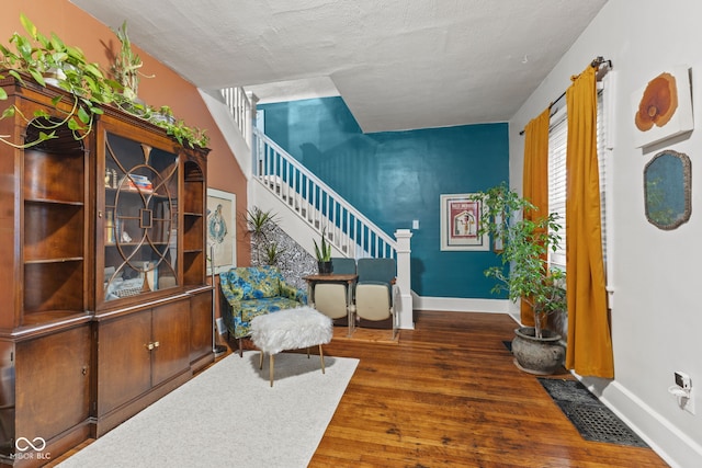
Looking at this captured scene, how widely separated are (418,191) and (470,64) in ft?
7.37

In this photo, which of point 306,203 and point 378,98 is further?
point 306,203

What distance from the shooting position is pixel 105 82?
1.86 metres

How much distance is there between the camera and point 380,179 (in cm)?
513

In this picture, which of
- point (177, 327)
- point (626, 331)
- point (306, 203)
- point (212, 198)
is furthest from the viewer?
point (306, 203)

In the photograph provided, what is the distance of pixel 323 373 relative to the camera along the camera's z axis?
263 cm

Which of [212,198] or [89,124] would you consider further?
[212,198]

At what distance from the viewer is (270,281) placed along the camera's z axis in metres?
3.51

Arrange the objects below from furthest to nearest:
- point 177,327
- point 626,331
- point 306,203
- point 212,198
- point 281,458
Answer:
1. point 306,203
2. point 212,198
3. point 177,327
4. point 626,331
5. point 281,458

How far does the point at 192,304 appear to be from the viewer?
2.64m

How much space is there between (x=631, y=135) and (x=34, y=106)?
3358 mm

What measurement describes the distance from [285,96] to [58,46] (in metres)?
4.02

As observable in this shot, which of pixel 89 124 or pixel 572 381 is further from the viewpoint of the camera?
pixel 572 381

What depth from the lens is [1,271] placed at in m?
1.52

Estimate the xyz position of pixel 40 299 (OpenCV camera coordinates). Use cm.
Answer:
(-186, 39, 184)

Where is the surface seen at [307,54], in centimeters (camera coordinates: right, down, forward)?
(-39, -164, 280)

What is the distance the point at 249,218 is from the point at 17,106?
2.95m

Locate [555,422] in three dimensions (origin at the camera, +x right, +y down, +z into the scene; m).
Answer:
(1.29, 1.19, 1.94)

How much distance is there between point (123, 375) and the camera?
77.2 inches

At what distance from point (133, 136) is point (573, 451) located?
328 cm

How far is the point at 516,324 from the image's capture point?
13.3 ft

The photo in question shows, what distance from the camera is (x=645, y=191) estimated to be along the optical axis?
1790 millimetres

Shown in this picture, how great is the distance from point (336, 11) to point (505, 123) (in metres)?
3.52
